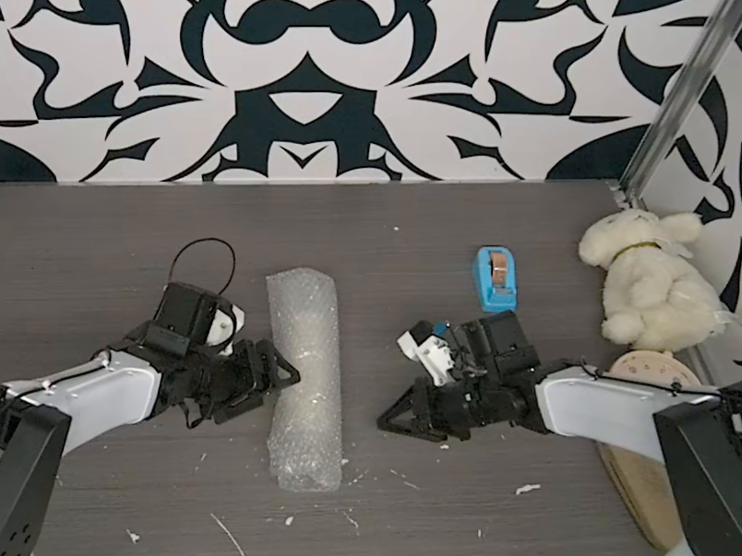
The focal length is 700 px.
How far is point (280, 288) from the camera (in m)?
1.006
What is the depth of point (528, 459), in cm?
92.1
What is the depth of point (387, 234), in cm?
117.3
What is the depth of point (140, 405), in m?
0.658
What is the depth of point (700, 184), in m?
1.091
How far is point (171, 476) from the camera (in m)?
0.903
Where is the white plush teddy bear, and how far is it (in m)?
(658, 294), 0.956 m
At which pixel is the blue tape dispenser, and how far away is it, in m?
(498, 287), 1.058 m
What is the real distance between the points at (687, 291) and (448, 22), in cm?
50.8
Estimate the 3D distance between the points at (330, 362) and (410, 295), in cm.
20.1
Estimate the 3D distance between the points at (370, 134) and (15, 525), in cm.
89.3
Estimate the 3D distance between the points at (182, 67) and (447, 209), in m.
0.517
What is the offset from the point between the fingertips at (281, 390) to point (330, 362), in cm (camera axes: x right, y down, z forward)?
6.7, -3.3, 2.4
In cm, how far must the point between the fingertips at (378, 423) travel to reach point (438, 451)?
9.5
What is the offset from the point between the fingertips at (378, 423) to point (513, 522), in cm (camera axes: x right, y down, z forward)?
16.4, 11.6, -3.0
